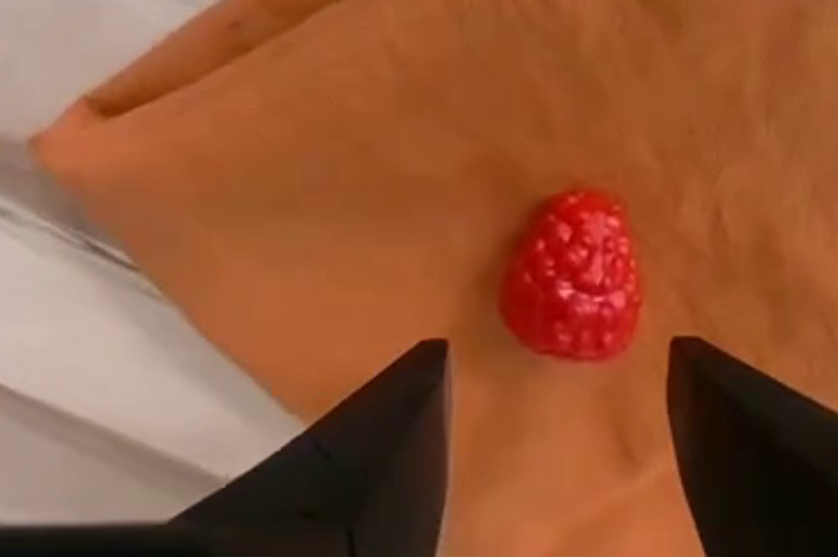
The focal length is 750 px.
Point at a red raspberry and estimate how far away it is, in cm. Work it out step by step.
Position in the image: (572, 288)
Opposite edges: (559, 356), (592, 191)
Apparent span = √((592 - 559)² + (356 - 191)²) = 168 px
Real span ≈ 2.7 cm
Depth = focal length · real span / apparent span = 750 · 2.7 / 168 = 12.1 cm
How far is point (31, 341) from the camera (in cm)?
14.8
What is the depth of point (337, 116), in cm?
11.9
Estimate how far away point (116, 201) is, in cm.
12.8
